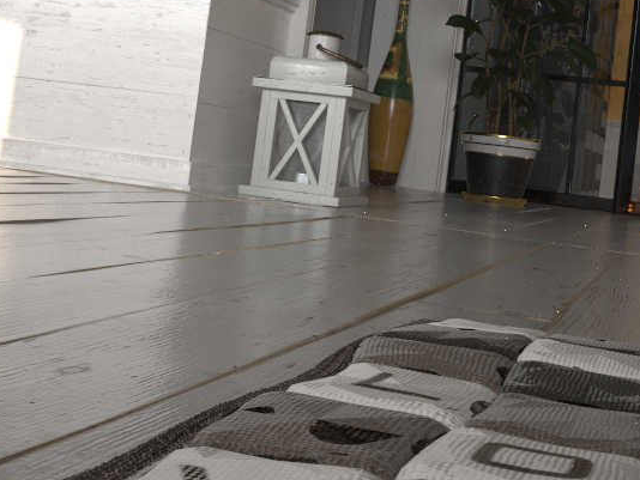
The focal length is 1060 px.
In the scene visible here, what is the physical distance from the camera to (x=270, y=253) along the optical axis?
5.06 feet

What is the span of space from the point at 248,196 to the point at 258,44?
0.51 m

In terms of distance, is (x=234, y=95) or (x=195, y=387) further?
(x=234, y=95)

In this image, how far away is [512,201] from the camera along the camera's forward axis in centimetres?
454

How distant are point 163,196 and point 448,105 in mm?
3017

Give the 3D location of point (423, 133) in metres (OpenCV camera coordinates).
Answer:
(0.51, -0.53, 5.25)

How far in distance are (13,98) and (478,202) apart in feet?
6.79

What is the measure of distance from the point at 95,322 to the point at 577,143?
454cm

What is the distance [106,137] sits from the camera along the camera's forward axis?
2847 millimetres

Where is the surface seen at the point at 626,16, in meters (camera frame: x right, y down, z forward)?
(1.51, -1.09, 5.03)

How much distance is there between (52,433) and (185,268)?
69 centimetres

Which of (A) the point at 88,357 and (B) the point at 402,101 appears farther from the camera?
(B) the point at 402,101

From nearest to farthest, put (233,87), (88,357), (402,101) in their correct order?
1. (88,357)
2. (233,87)
3. (402,101)

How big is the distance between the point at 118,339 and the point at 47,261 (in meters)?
0.40

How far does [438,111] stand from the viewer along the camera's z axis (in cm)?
522

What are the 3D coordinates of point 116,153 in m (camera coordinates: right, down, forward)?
(-0.53, -0.23, 2.82)

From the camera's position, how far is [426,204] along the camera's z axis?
3724 millimetres

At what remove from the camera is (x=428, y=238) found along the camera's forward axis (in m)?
2.12

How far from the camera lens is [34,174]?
2.78 meters

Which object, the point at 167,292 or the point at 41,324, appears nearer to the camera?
the point at 41,324

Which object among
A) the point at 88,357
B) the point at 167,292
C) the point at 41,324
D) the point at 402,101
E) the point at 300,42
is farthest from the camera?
the point at 402,101

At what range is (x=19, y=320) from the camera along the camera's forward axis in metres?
0.86

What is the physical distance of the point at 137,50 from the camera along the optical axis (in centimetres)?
281
